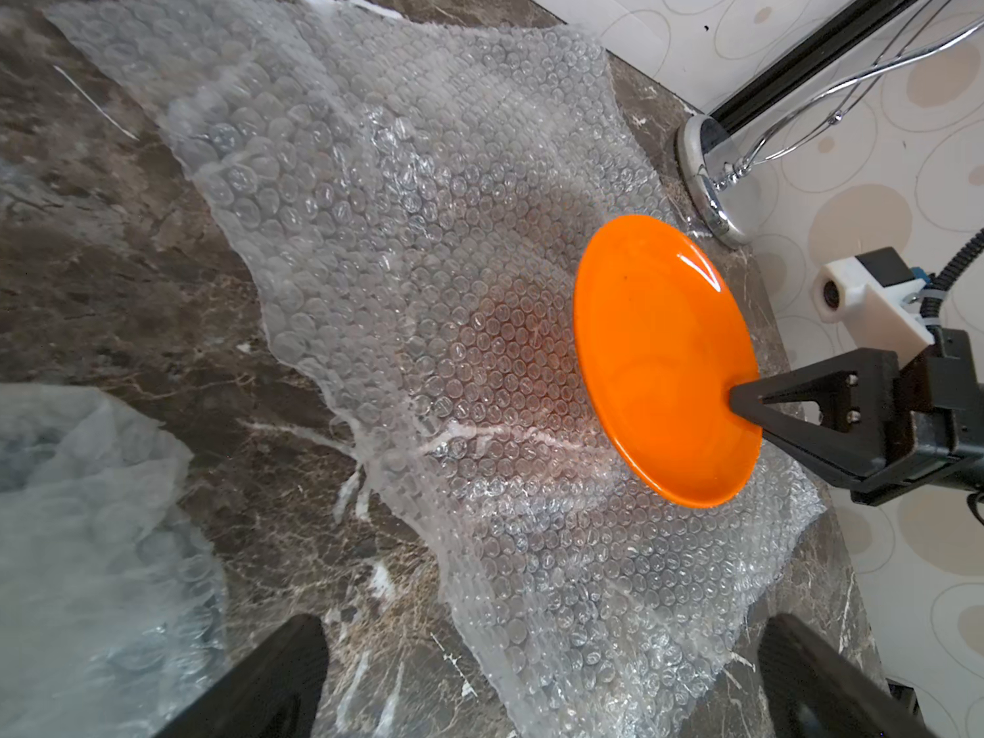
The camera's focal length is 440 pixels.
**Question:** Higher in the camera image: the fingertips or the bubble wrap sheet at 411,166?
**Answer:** The bubble wrap sheet at 411,166.

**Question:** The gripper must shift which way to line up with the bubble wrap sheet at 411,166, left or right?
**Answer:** Left.

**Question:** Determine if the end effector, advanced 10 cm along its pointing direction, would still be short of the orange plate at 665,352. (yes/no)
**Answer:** Yes.

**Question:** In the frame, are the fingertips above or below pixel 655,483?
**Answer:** Below.

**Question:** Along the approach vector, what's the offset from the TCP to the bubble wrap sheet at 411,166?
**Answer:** 20 cm.

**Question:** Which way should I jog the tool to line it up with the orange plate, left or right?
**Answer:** Right.

